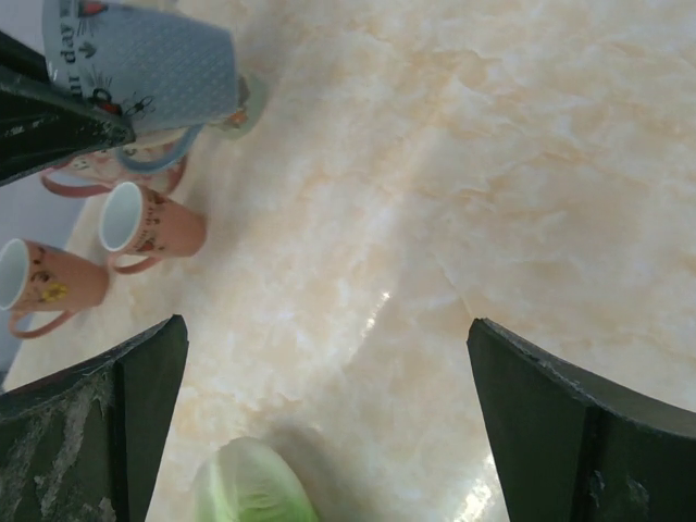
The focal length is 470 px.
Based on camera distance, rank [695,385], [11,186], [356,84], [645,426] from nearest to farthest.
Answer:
[645,426]
[695,385]
[356,84]
[11,186]

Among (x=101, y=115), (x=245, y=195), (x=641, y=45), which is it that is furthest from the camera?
(x=245, y=195)

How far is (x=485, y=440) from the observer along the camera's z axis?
0.315 m

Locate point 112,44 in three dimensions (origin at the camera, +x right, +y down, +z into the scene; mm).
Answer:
(-110, -102, 217)

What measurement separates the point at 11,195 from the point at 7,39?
52.9 centimetres

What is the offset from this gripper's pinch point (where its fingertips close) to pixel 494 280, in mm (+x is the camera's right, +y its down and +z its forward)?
(109, -8, 184)

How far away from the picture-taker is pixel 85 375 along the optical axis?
94 mm

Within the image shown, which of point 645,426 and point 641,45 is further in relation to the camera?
point 641,45

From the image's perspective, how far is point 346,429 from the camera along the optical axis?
0.372 m

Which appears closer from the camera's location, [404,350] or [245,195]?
[404,350]

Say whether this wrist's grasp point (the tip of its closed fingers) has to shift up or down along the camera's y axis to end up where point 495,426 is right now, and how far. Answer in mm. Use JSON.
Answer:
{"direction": "down", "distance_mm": 23}

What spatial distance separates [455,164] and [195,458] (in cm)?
36.4

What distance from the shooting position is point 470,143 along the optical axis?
0.363 metres

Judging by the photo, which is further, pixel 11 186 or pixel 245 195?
pixel 11 186

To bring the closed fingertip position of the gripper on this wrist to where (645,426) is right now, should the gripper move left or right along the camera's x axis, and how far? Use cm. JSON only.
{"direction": "right", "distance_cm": 5.1}

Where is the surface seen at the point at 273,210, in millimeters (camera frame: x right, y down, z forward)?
(-73, -49, 459)

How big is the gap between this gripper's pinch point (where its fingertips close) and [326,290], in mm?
259

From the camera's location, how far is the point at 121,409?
0.333ft

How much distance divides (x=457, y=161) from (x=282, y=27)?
0.271 m

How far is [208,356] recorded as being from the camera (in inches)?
18.45

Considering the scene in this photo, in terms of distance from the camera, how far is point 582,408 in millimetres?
82

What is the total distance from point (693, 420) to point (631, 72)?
1.012 feet

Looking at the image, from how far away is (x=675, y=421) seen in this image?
74 millimetres

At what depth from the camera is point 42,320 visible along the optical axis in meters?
0.604

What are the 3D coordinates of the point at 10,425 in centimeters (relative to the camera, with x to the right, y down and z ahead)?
(-5.0, 2.4, 6.8)

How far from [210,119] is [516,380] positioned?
217 millimetres

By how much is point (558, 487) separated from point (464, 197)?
28.5 cm
